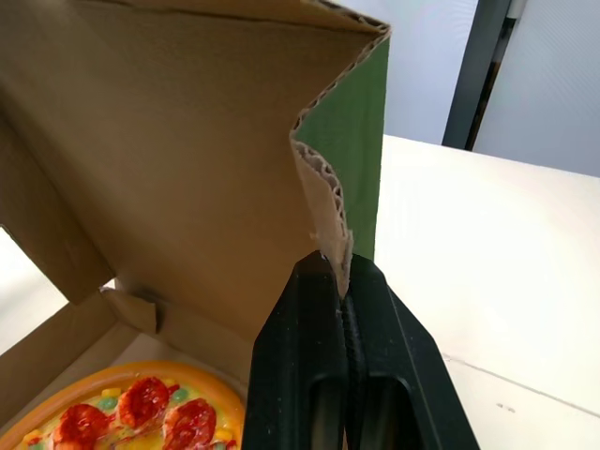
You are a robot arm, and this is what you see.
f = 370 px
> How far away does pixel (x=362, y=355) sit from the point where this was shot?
~6.1 centimetres
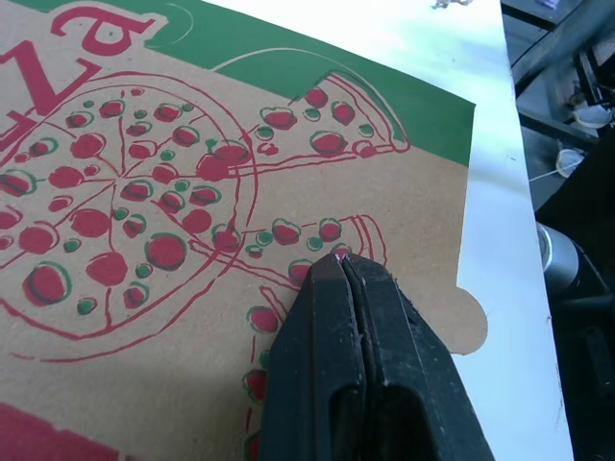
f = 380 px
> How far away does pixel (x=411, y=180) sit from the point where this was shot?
~12.9 centimetres
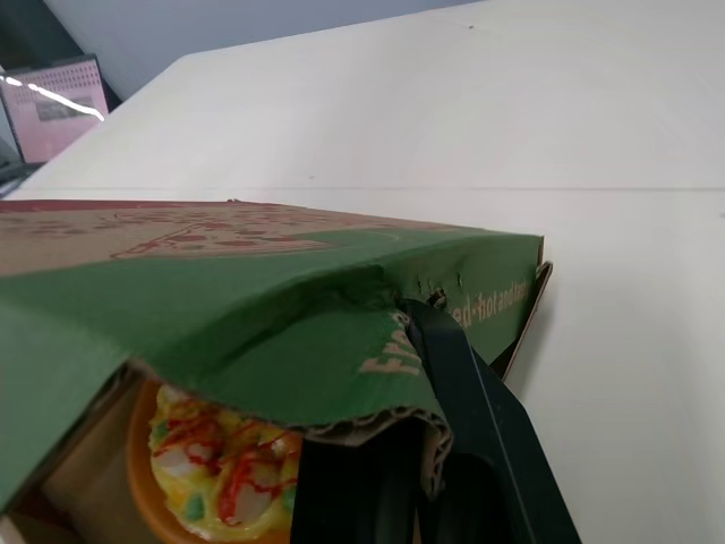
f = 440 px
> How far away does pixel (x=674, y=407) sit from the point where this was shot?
~19.2 centimetres
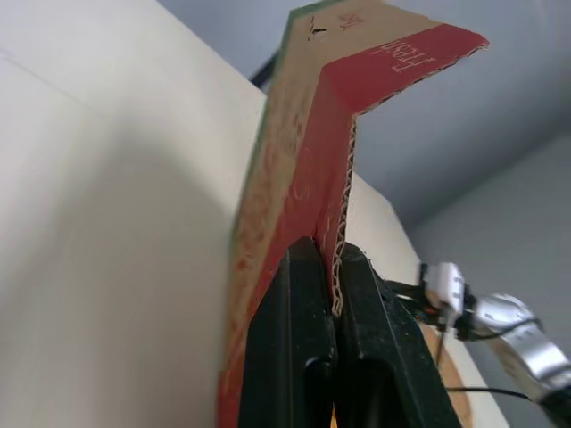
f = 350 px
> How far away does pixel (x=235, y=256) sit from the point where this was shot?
~29.6 centimetres
